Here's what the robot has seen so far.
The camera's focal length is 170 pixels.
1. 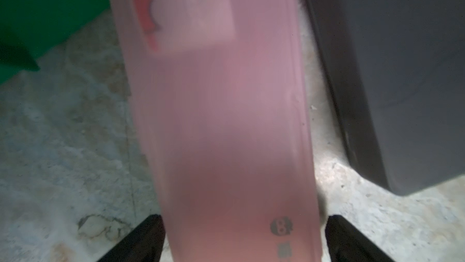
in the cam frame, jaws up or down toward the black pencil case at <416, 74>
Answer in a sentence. In this camera frame, the fingers aim at the black pencil case at <416, 74> once they move up.
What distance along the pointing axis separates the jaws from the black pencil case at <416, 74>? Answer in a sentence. Moving straight along its axis, the tool tip reaches the level of the black pencil case at <416, 74> after 1.2 centimeters.
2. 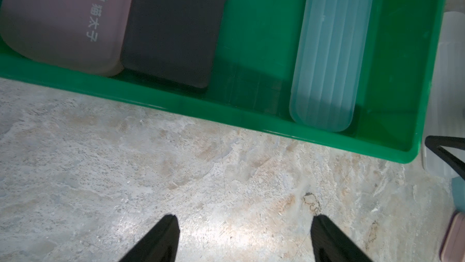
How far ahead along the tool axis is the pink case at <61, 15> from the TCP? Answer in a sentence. In the gripper's forward direction, the gap from the tips to the pink case at <61, 15> measures 7.9 centimeters.
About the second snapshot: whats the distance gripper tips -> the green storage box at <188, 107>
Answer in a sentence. The Euclidean distance from the gripper fingertips to the green storage box at <188, 107> is 7.3 centimeters.
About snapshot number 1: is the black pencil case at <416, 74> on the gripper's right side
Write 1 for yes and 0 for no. 1
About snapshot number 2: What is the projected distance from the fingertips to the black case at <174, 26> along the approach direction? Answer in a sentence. The axial distance from the jaws to the black case at <174, 26> is 9.2 centimeters.
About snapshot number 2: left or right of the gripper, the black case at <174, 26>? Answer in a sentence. To bring the tool in line with the black case at <174, 26>, nudge it left.
